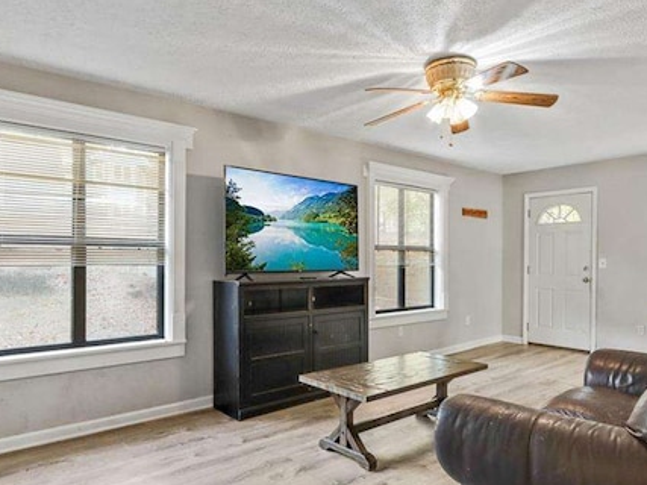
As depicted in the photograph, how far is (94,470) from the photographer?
102 inches

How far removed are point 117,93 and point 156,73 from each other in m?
0.46

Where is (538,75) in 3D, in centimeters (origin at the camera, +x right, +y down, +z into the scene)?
(140, -109, 303)

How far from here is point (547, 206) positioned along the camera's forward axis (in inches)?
238

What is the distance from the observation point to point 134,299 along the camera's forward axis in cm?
345

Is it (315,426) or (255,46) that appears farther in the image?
(315,426)

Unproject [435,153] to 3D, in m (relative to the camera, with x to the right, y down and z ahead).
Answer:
(1.29, -1.01, 5.32)

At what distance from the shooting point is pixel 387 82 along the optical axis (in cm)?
321

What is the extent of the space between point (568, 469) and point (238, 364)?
8.06ft

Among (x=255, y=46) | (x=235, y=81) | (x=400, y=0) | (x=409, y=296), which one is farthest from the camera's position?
(x=409, y=296)

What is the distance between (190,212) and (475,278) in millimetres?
3941

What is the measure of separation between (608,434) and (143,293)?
3.08 meters

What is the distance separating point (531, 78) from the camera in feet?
10.1

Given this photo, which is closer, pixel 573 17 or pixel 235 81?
pixel 573 17

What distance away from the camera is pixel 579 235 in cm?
572

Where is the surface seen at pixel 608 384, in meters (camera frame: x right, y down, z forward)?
(1.59, 0.79, 2.54)

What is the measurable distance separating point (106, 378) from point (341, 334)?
6.15ft

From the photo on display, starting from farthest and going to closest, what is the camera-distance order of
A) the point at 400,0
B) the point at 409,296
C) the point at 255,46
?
the point at 409,296
the point at 255,46
the point at 400,0

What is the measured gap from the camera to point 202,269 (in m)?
3.71

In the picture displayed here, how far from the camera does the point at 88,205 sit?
3211 millimetres

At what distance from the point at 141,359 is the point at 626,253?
5272 mm

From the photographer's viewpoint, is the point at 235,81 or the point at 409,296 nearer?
the point at 235,81

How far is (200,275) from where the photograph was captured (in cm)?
370
